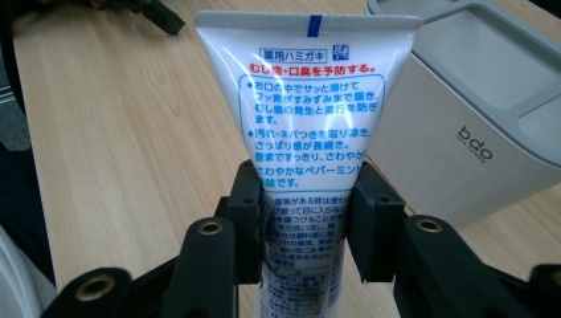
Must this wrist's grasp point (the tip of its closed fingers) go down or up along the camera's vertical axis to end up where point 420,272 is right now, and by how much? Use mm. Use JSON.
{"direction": "down", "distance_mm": 17}

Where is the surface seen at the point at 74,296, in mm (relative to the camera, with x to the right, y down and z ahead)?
(-37, 25, 52)

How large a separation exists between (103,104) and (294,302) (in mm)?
273

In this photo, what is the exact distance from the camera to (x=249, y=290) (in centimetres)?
19.7

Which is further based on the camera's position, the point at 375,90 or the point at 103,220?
the point at 103,220

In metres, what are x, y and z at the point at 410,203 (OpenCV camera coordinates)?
(0.102, 0.035, 0.224)

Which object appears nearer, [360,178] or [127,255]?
[360,178]

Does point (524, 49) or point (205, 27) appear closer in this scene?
point (205, 27)

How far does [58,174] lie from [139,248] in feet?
0.335

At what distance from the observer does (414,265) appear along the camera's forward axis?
6.2cm

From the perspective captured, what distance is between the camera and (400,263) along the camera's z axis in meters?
0.074

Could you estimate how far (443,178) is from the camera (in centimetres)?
17.9

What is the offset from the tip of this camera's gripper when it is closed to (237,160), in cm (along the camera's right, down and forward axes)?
(-4.5, -0.5, 13.6)

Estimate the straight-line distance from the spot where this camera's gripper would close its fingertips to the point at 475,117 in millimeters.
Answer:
94

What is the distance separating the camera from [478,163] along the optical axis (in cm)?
15.0

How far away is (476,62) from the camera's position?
0.199 metres

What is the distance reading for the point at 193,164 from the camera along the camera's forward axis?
245 mm

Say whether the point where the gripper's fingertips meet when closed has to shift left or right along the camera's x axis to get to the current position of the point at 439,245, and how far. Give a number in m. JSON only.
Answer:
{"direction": "right", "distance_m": 0.026}

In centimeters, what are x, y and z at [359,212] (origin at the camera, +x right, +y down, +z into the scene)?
(2.3, 1.6, 8.3)

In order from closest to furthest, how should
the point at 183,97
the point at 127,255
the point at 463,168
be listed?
the point at 463,168, the point at 127,255, the point at 183,97

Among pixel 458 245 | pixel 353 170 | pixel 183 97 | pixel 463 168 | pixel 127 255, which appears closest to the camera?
pixel 458 245

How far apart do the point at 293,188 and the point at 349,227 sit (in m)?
0.023

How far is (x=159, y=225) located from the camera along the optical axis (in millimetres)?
218

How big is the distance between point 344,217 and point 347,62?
46 mm

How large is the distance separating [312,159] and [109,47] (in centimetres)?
33.7

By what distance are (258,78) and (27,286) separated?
24.5 cm

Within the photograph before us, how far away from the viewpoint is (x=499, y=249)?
21.3cm
